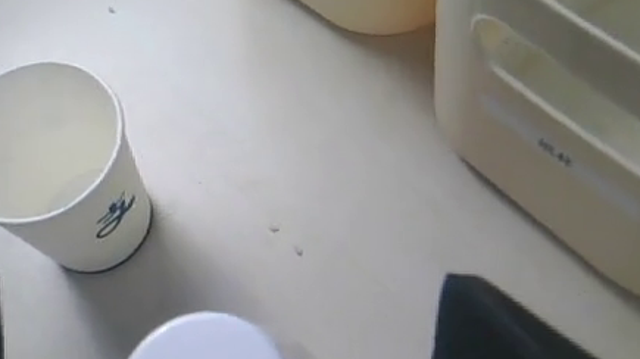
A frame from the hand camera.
Horizontally, the white paper cup is offset from the gripper to the left.
The gripper's remaining advance to be level with the white paper cup is 8.7 inches.
